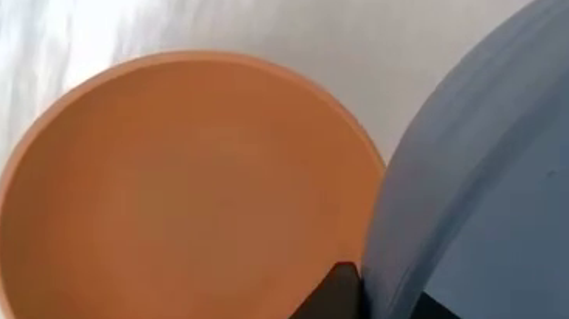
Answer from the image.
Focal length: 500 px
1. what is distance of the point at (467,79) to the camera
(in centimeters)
9.0 cm
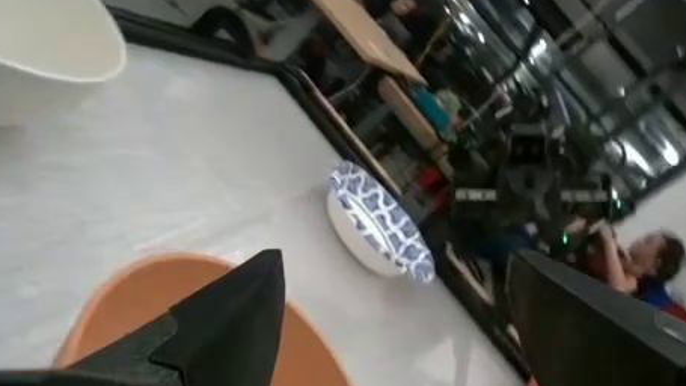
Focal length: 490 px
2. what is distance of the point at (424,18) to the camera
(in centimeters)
351.6 cm
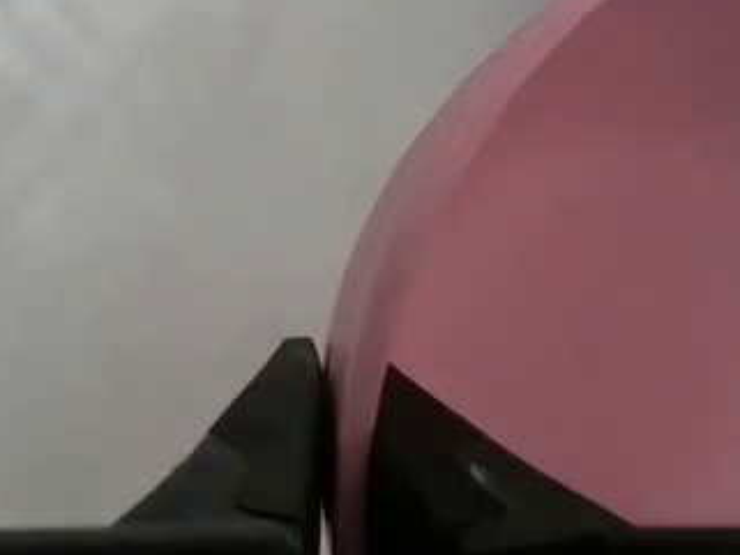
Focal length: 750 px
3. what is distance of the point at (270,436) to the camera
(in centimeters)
7.4 cm
